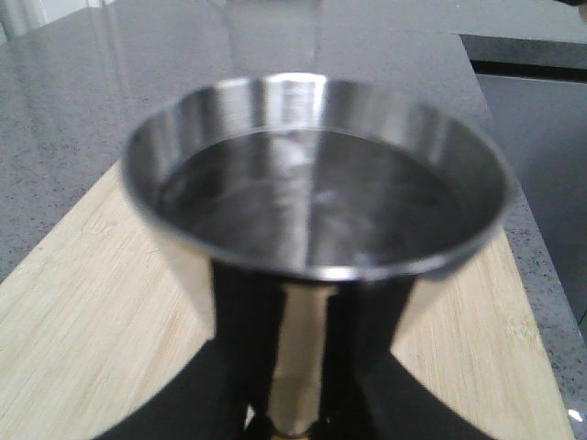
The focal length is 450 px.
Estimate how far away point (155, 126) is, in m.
0.084
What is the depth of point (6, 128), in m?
0.423
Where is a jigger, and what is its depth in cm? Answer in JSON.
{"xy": [318, 194], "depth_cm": 10.7}
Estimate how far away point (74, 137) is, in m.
0.412
